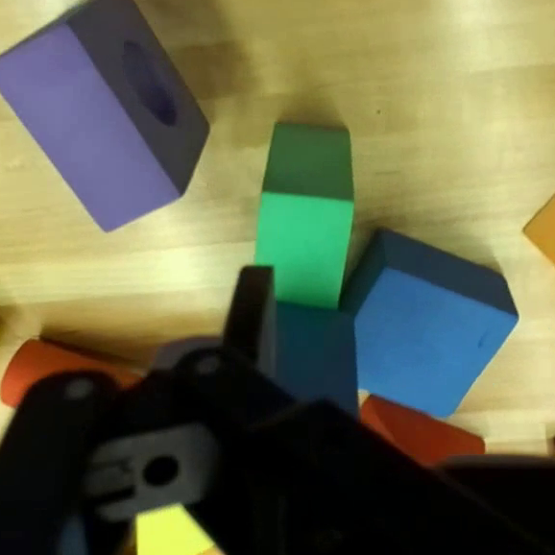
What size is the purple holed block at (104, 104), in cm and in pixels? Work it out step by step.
True span ≈ 7.5 cm
Endpoints: (51, 23), (168, 203)
Span in pixels = √((168 - 51)² + (203 - 23)²) = 215 px
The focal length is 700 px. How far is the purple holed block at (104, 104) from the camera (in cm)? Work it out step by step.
Depth = focal length × true span / span in pixels = 700 × 7.5 / 215 = 24.4 cm
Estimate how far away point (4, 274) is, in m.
0.376
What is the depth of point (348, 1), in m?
0.309
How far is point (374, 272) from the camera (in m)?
0.345
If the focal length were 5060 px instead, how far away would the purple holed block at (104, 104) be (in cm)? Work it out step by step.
Depth = focal length × true span / span in pixels = 5060 × 7.5 / 215 = 176.5 cm
